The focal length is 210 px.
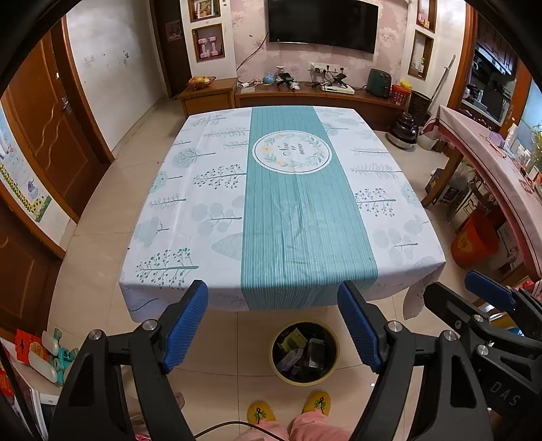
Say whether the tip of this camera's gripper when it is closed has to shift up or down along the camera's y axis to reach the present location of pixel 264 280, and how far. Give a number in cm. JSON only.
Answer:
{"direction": "down", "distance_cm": 4.2}

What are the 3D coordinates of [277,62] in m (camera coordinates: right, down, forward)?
(0.074, -1.635, 1.556)

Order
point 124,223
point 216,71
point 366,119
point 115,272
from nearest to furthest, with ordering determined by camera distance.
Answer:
point 115,272 < point 124,223 < point 216,71 < point 366,119

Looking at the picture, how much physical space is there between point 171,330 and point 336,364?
66.2cm

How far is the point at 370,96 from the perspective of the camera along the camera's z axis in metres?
1.575

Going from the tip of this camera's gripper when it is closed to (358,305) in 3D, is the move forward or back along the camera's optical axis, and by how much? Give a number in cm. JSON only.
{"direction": "back", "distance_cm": 4.5}

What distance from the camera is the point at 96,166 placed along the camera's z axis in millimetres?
1561

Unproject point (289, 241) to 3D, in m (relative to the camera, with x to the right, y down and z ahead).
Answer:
(0.033, 0.020, 0.348)

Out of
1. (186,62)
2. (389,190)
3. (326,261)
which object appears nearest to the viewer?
(326,261)

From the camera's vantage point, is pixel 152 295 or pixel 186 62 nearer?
pixel 152 295

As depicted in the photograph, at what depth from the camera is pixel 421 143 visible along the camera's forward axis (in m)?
1.670

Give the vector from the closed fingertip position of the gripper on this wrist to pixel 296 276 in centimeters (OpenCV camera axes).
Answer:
(4.1, 3.6, 18.2)

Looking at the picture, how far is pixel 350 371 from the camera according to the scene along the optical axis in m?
0.699

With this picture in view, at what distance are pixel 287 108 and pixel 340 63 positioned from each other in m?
1.662

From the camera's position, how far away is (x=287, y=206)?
0.391 metres

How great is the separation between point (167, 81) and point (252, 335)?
3.686 meters

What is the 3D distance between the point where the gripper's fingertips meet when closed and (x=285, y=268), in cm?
19.3

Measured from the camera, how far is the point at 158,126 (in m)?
2.030

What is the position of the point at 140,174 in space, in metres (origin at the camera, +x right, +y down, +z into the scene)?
(-1.117, -0.479, 1.499)

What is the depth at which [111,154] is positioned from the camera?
167.3cm

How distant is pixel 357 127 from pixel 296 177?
1.154ft

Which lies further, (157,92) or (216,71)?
(157,92)

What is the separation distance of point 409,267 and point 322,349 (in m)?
0.514

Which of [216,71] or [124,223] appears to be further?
[216,71]

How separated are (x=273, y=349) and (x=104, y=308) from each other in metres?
1.009

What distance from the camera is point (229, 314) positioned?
0.880 m

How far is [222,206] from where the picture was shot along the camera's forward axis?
0.397 metres
